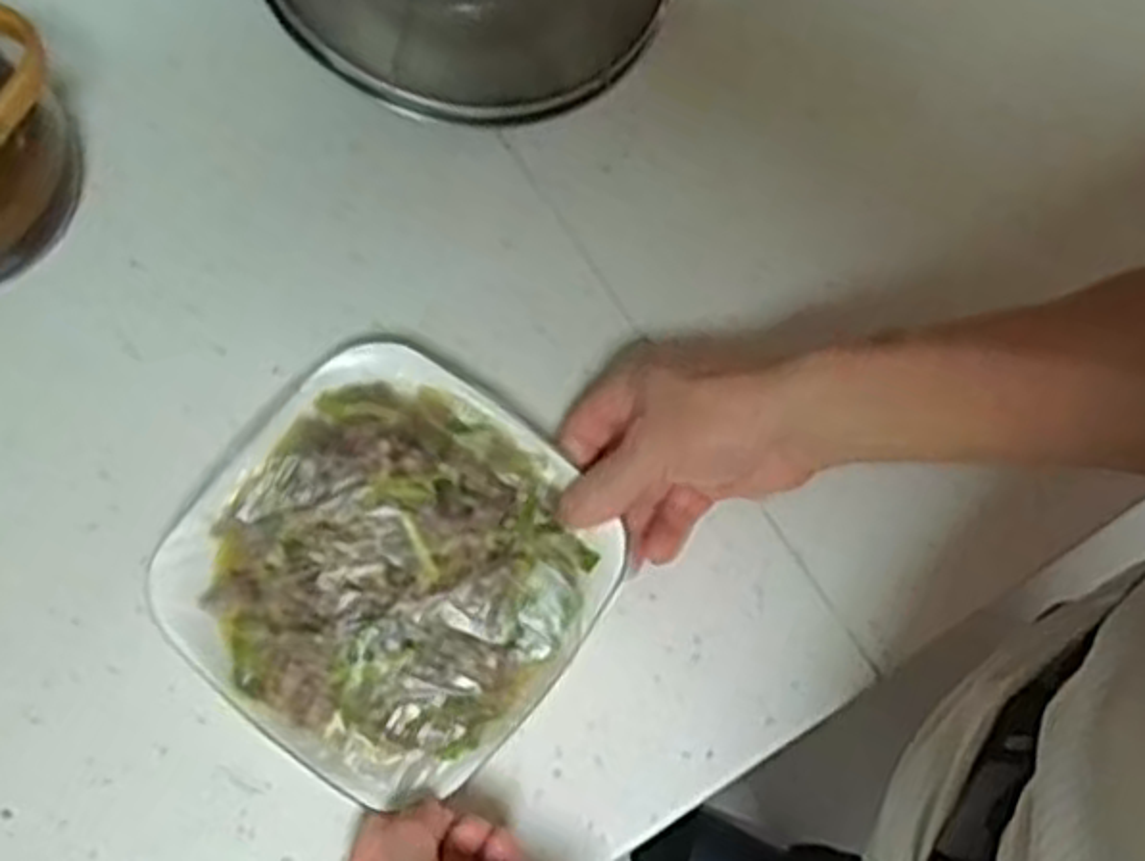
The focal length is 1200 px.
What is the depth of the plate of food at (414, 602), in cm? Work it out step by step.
Edges: (522, 415), (254, 728)
Real span ≈ 19.2 cm
Apparent span = √((522 - 254)² + (728 - 415)²) = 412 px
Depth = focal length × real span / apparent span = 1200 × 19.2 / 412 = 55.9 cm
